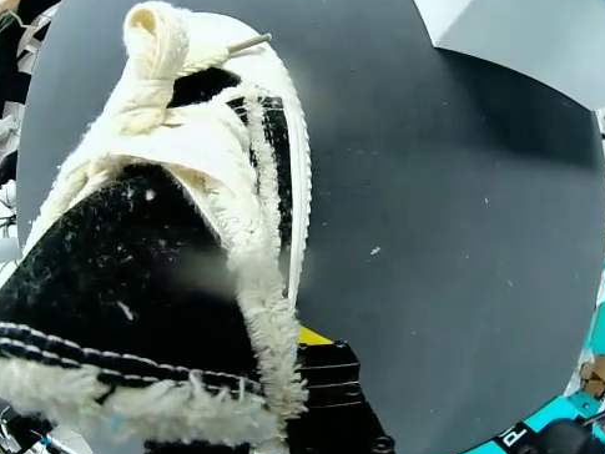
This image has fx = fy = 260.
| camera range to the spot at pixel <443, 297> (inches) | 6.0 |
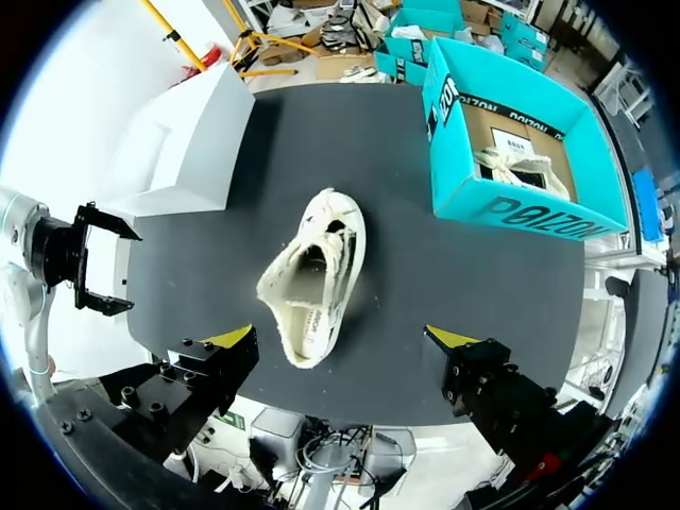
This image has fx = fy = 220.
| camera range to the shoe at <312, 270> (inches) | 12.3 |
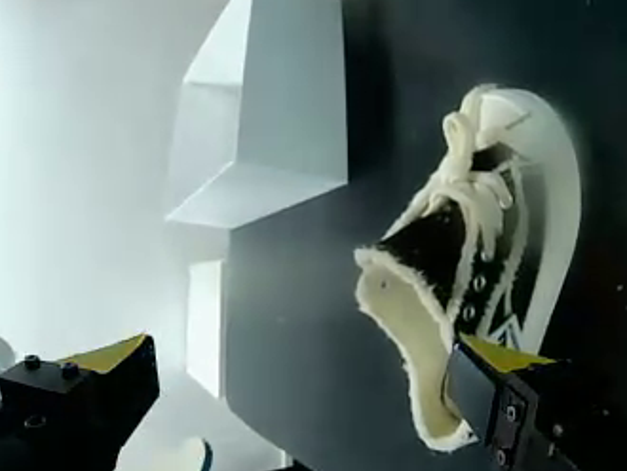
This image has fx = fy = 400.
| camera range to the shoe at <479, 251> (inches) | 8.3 |
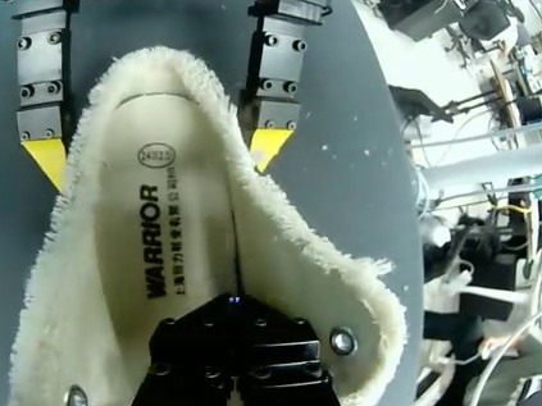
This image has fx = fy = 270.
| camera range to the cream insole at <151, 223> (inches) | 4.4 |
